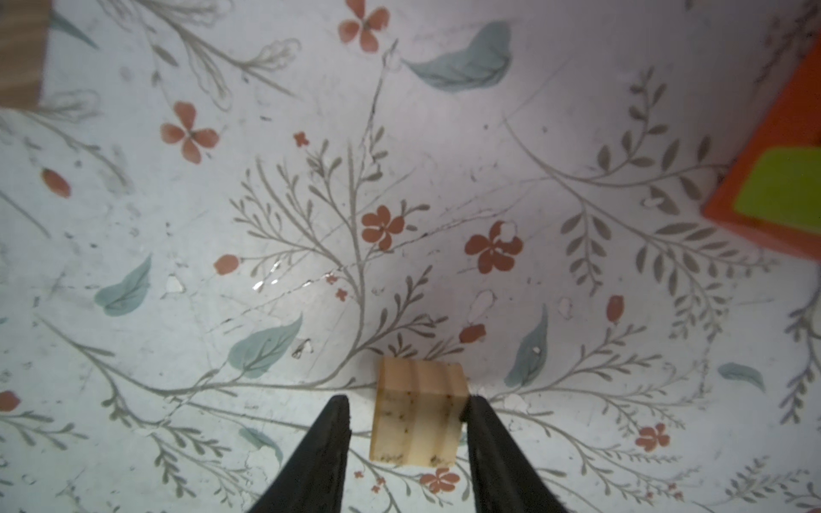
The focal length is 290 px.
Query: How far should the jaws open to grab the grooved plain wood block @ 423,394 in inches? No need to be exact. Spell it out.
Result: One inch
